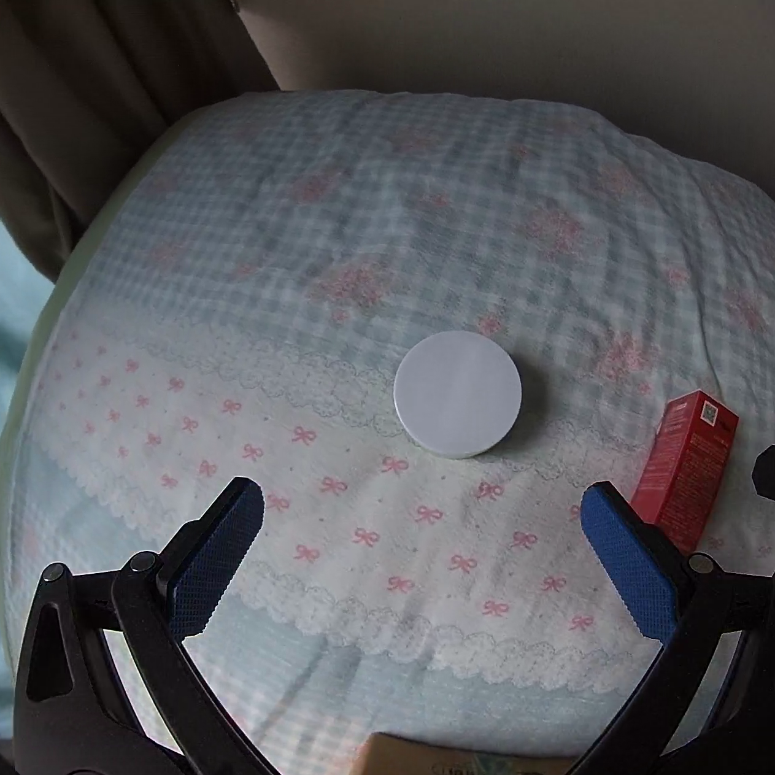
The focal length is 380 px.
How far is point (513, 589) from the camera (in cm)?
19.7
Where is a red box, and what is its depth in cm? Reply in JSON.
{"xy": [677, 488], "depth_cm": 17.4}
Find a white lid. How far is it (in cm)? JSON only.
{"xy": [459, 389], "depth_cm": 19.5}
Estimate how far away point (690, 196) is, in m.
0.27
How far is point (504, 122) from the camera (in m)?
0.30
